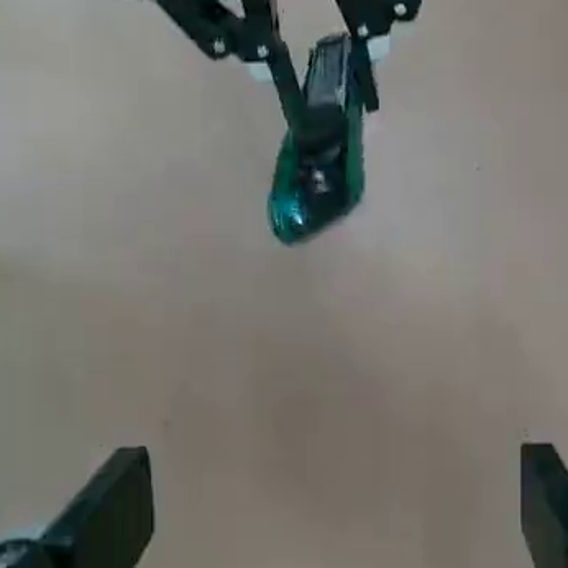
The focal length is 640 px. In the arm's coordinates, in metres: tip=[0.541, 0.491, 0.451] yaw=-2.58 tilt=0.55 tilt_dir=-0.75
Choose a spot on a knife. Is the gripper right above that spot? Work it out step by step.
Knife: pixel (312, 164)
Spot straight below the gripper: (451, 489)
Error right in the image ≈ -0.027 m
Error up in the image ≈ 0.119 m
Image right, in the arm's axes = (cos(yaw), sin(yaw)) = (cos(-2.58), sin(-2.58)) = (-0.846, -0.533)
Image up, in the arm's axes = (-sin(yaw), cos(yaw)) = (0.533, -0.846)
Move = error right * image right + error up * image up = -0.027 * (-0.846, -0.533) + 0.119 * (0.533, -0.846) = (0.086, -0.086) m
Goal = tip + move = (0.541, 0.491) + (0.086, -0.086) = (0.627, 0.405) m
Distance to move = sqrt(0.086^2 + (-0.086)^2) = 0.122 m
Lined up (within 0.02 m)? 0.122 >= 0.02, so no
